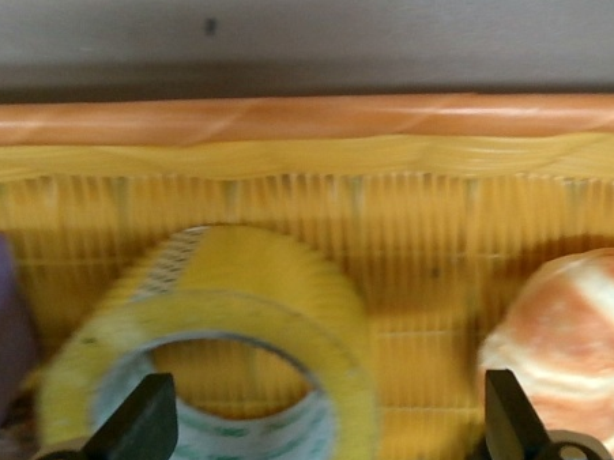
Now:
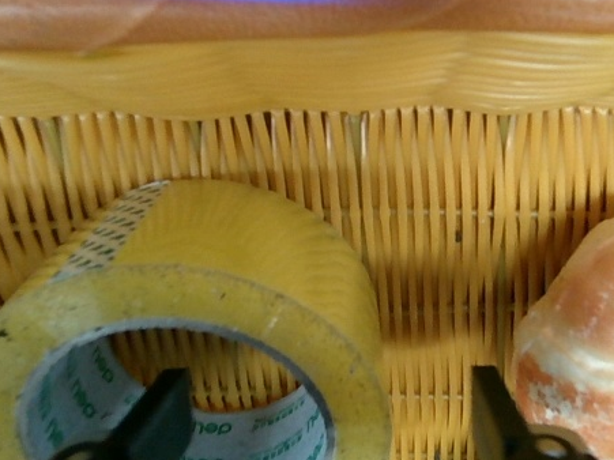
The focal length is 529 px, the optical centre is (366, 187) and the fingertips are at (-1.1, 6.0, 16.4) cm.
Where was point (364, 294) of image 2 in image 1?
[360, 318]
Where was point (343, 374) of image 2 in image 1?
[343, 376]
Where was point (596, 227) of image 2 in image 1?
[542, 266]
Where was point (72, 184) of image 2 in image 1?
[131, 228]
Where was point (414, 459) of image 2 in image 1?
out of view
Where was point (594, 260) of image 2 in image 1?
[537, 292]
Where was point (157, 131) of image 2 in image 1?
[200, 187]
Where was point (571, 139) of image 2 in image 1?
[521, 197]
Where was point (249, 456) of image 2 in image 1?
[263, 454]
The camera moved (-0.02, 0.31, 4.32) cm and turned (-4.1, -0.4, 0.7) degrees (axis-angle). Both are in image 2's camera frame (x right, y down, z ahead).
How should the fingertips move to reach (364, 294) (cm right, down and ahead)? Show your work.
In image 1: (360, 318)
Lens distortion: small
Without the rotation = (360, 318) rotated by (4.1, 0.4, -0.7) degrees = (365, 278)
Shift in y = 278 - 294 = -16 px
Pixels from centre = 278 - 187 = 91 px
Depth = (focal length · move down - pixels from centre · move ahead) / shift = (529 · 0.31 - 91 · 4.32) / (-16) = (163.99 - 393.12) / (-16) = -229.13 / (-16) = 14.3 cm
Right of the camera = (x - centre x) · depth / focal length = (364 - 366) · 14.3 / 529 = -0.1 cm
Down from the camera = (y - centre y) · depth / focal length = (294 - 187) · 14.3 / 529 = 2.9 cm
Offset = (right, down, depth) - fingertips = (-0.1, 2.9, 14.3) - (-1.1, 6.0, 16.4) = (1.0, -3.1, -2.1) cm
If I closed now, would that point be between the fingertips? no
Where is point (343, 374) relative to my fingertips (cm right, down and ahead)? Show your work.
In image 1: (343, 376)
Lens distortion: small
Without the rotation = (343, 376) rotated by (4.1, 0.4, -0.7) degrees = (349, 335)
Shift in y = 335 - 374 = -39 px
Pixels from centre = 335 - 187 = 148 px
Depth = (focal length · move down - pixels from centre · move ahead) / shift = (529 · 0.31 - 148 · 4.32) / (-39) = (163.99 - 639.36) / (-39) = -475.37 / (-39) = 12.2 cm
Right of the camera = (x - centre x) · depth / focal length = (343 - 366) · 12.2 / 529 = -0.5 cm
Down from the camera = (y - centre y) · depth / focal length = (374 - 187) · 12.2 / 529 = 4.3 cm
Offset = (right, down, depth) - fingertips = (-0.5, 4.3, 12.2) - (-1.1, 6.0, 16.4) = (0.6, -1.7, -4.2) cm
If I closed now, would that point be between the fingertips? no
